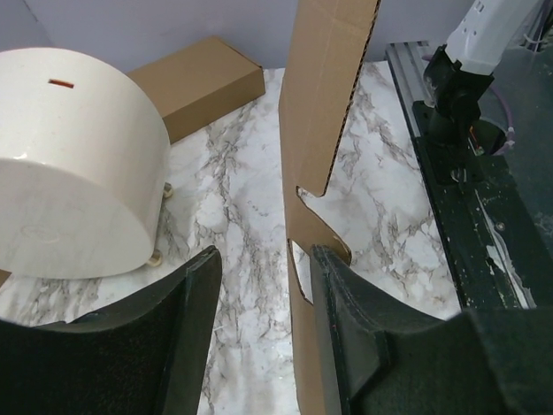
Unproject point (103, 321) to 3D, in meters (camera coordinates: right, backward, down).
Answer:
(-0.035, -0.070, 0.023)

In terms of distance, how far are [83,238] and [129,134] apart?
0.421ft

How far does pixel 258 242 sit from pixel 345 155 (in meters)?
0.22

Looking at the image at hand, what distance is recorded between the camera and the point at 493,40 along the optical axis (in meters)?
0.42

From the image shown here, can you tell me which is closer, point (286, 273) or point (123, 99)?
point (123, 99)

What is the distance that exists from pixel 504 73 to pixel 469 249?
432 millimetres

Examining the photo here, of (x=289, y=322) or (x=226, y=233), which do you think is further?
(x=226, y=233)

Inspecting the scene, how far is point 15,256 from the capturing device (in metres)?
0.41

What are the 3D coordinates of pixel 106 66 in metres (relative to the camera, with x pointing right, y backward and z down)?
(-0.193, -0.395, -0.160)

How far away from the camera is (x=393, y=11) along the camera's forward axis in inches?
28.09

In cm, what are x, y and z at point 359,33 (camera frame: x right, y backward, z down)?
(3.1, -12.9, -6.5)

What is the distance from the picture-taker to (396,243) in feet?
1.57

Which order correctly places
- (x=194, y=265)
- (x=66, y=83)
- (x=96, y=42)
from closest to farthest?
(x=194, y=265)
(x=66, y=83)
(x=96, y=42)

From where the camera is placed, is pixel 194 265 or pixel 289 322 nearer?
pixel 194 265

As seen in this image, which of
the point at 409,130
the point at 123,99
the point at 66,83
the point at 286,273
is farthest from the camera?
the point at 409,130

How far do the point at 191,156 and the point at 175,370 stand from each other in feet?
1.87

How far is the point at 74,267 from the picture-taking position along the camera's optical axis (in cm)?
44.7

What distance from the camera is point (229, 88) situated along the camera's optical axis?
2.127ft

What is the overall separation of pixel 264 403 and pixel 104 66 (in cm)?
41.6

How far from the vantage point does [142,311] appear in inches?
3.07

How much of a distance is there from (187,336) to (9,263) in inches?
17.83

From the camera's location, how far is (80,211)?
35.0cm

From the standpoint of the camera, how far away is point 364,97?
0.68 meters
